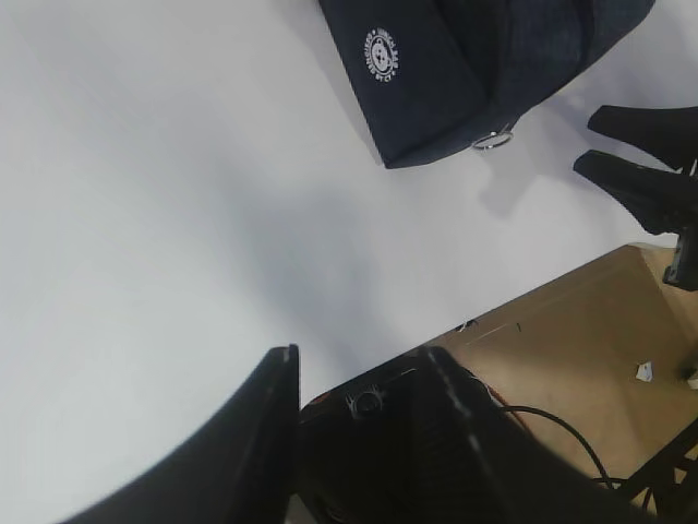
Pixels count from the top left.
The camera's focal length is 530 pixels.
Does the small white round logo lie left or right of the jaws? Right
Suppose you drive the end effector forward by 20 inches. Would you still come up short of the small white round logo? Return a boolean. False
